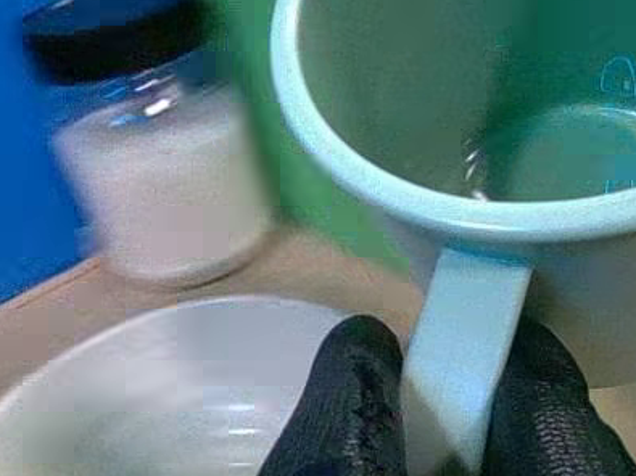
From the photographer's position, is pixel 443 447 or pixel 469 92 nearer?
pixel 443 447

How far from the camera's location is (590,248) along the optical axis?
6.8cm

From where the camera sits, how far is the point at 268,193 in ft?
1.277

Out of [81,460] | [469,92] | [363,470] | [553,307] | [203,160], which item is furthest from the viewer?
[203,160]

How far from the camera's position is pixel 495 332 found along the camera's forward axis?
2.92 inches

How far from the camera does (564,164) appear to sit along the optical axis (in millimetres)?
147

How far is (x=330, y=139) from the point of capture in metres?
0.086

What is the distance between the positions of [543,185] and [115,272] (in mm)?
327

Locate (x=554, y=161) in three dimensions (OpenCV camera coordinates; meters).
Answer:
(0.055, -0.018, 0.149)

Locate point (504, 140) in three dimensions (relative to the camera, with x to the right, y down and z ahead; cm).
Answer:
(4.5, -2.4, 15.6)

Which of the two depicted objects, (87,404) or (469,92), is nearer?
(469,92)

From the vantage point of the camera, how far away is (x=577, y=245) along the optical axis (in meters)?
0.068

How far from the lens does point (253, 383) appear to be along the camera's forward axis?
0.805 feet

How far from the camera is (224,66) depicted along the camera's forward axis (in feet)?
1.156

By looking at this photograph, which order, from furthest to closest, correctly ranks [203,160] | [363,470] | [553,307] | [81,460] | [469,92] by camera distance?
[203,160] > [81,460] > [469,92] > [553,307] > [363,470]

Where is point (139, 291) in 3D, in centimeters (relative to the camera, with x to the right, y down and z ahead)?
(-10.5, 3.3, 39.9)

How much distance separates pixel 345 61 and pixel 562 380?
0.068 meters

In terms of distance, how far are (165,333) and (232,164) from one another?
0.133 meters

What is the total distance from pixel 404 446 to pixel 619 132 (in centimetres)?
10.4

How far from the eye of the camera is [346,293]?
0.357m

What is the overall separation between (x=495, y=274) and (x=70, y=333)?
34.8 centimetres

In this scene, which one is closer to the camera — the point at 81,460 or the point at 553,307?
the point at 553,307

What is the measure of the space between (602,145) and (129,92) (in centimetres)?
24.3
